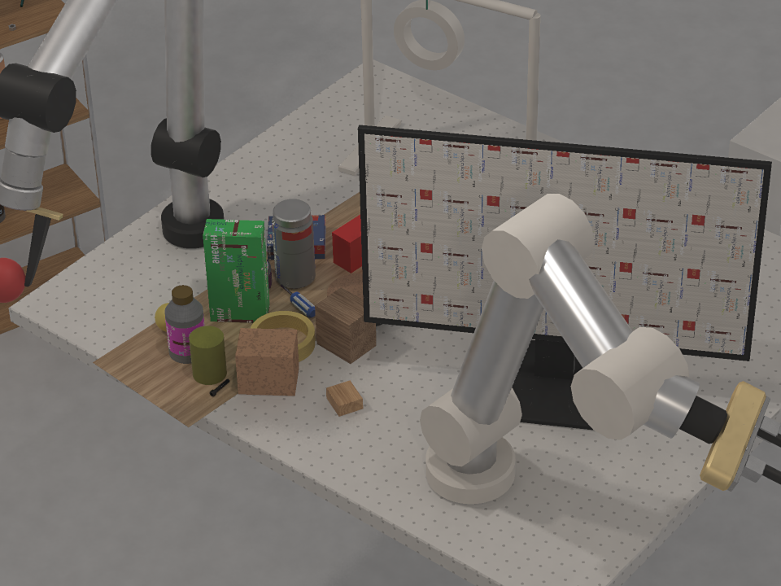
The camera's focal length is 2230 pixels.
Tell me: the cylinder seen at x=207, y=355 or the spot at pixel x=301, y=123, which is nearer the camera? cylinder seen at x=207, y=355
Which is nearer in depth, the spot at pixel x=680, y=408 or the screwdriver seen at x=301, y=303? spot at pixel x=680, y=408
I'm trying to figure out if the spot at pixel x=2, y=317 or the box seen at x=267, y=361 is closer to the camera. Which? box seen at x=267, y=361
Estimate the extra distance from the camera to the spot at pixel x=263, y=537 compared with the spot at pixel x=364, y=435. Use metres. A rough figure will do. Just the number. 1.0
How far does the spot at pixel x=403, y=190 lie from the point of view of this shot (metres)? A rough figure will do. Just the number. 3.0
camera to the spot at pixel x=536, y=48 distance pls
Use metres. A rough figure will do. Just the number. 3.3
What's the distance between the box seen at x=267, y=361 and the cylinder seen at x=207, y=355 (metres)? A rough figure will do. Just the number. 0.1
